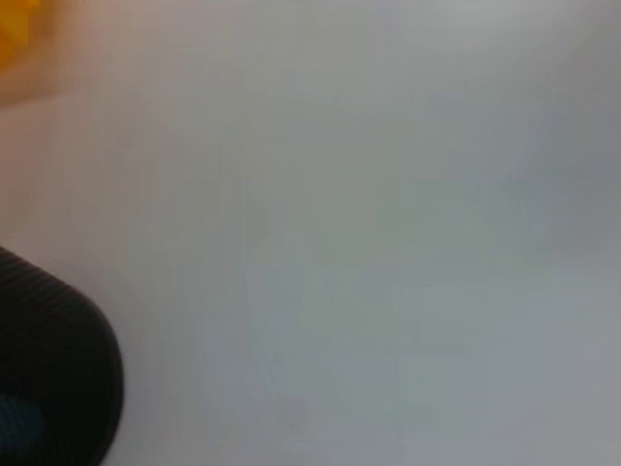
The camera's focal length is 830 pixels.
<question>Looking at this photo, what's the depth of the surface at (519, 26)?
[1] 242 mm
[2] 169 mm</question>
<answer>1</answer>
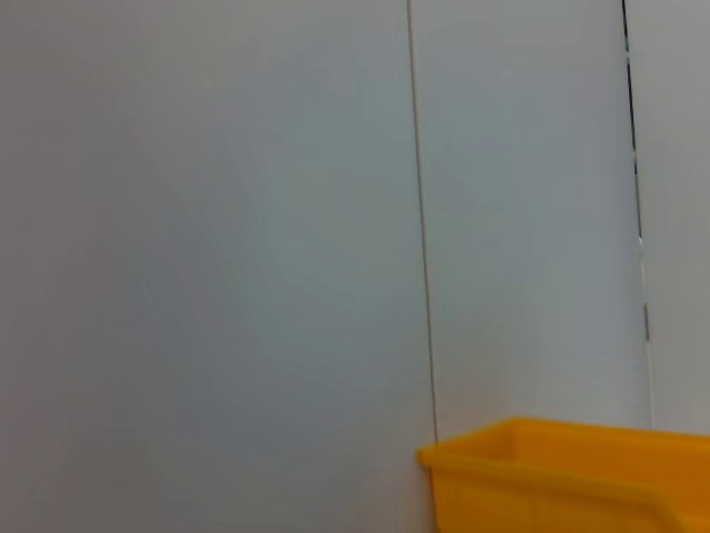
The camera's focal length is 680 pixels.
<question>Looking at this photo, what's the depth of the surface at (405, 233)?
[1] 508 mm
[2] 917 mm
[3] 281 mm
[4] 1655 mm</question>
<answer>1</answer>
